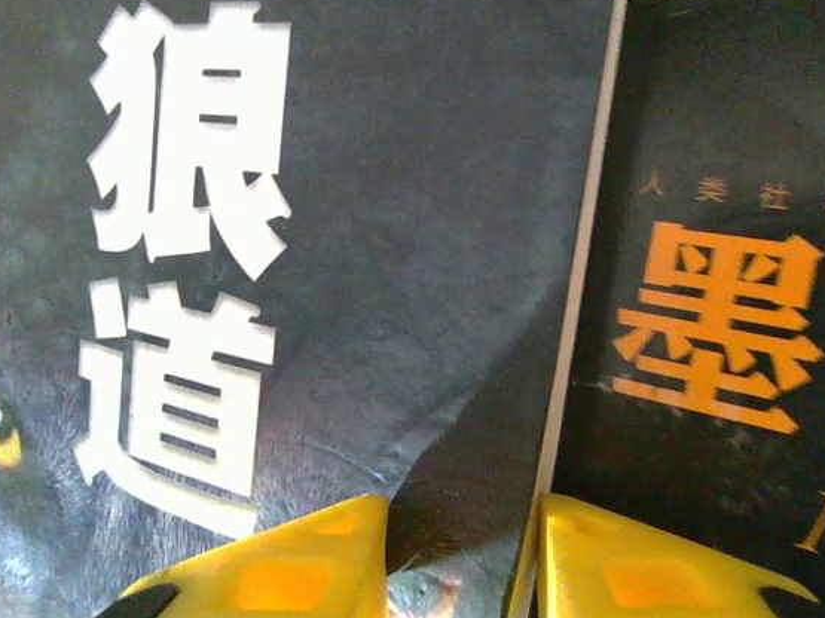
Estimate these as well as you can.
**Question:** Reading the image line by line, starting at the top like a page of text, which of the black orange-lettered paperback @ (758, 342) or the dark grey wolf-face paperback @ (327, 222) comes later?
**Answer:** the black orange-lettered paperback

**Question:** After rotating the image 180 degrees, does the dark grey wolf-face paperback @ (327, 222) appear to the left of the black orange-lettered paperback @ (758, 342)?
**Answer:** no

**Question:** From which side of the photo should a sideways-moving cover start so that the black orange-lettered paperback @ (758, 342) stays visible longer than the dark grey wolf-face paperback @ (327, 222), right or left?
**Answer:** left

